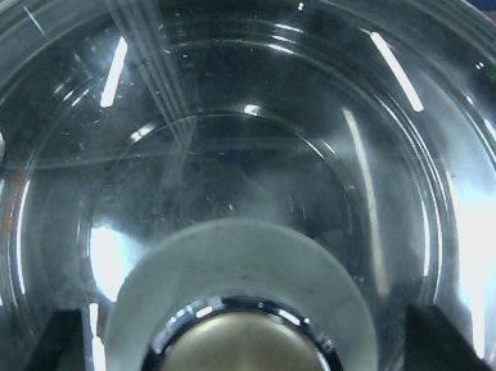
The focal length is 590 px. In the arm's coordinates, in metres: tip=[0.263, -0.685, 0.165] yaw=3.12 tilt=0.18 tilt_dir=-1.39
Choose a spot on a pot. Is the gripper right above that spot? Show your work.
Pot: pixel (152, 218)
Spot straight below the gripper: (242, 329)
Error right in the image ≈ -0.032 m
Error up in the image ≈ 0.024 m
Image right, in the arm's axes = (cos(yaw), sin(yaw)) = (cos(3.12), sin(3.12)) = (-1.000, 0.022)
Image up, in the arm's axes = (-sin(yaw), cos(yaw)) = (-0.022, -1.000)
Move = error right * image right + error up * image up = -0.032 * (-1.000, 0.022) + 0.024 * (-0.022, -1.000) = (0.031, -0.025) m
Goal = tip + move = (0.263, -0.685) + (0.031, -0.025) = (0.294, -0.710) m
Distance to move = sqrt(0.031^2 + (-0.025)^2) = 0.040 m
Lined up (within 0.02 m)? 0.040 >= 0.02, so no
